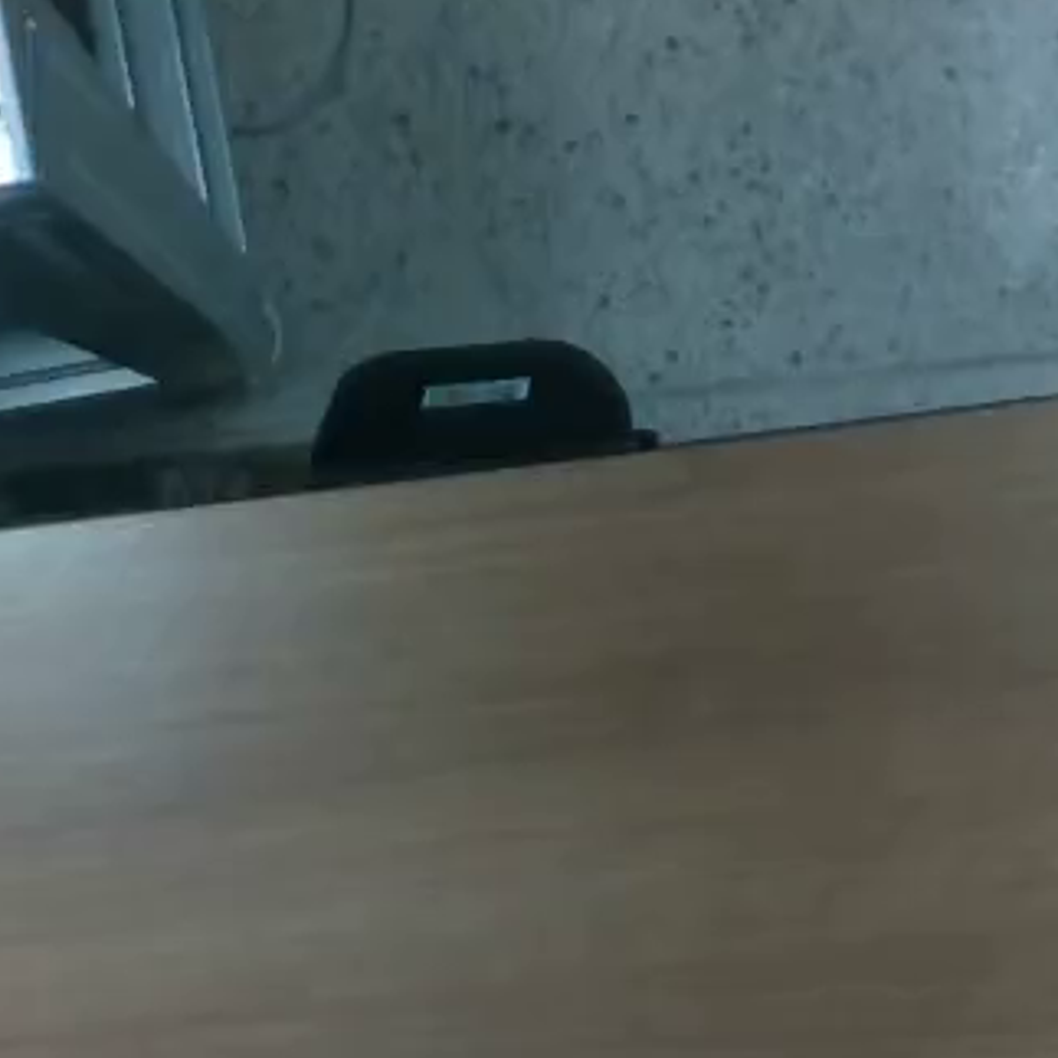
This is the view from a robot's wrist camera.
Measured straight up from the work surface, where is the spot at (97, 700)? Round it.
About 0 centimeters
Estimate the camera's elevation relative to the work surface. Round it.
About 52 centimeters
